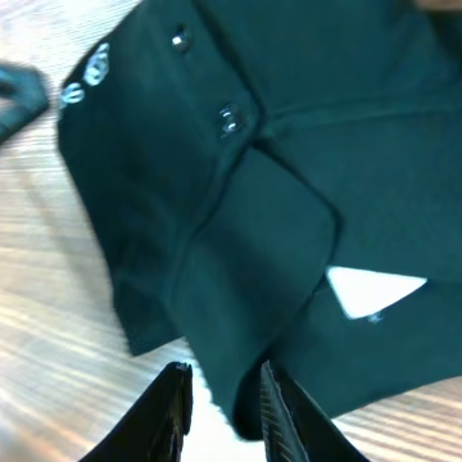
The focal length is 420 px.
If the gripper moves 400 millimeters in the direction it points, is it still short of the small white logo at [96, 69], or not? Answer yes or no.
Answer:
No.
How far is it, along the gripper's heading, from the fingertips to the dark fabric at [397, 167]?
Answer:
Estimated 7.5 centimeters.
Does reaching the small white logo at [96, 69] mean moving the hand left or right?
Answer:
Left, as far as I can tell.
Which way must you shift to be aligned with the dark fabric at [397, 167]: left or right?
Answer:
I'm going with right.
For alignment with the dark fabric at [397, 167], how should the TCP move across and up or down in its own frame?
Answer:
The sideways and vertical offset from the gripper's axis to the dark fabric at [397, 167] is 6.2 centimeters right and 2.9 centimeters up.
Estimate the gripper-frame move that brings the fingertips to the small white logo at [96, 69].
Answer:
Go 6.9 centimeters left, 5.7 centimeters up and 16.3 centimeters forward.
